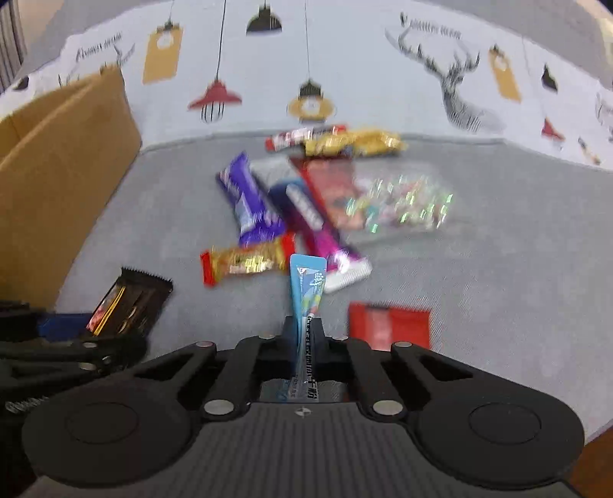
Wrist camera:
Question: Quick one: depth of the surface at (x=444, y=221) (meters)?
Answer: About 0.236 meters.

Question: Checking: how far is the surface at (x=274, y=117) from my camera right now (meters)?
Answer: Roughly 0.340 meters.

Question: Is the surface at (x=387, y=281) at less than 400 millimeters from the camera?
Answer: yes

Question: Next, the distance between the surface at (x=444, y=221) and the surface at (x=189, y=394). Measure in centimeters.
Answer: About 24.0 centimeters, straight-line.

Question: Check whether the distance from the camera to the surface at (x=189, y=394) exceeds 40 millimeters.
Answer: yes

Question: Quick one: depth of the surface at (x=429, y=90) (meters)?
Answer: The camera is 0.354 meters from the surface at (x=429, y=90).

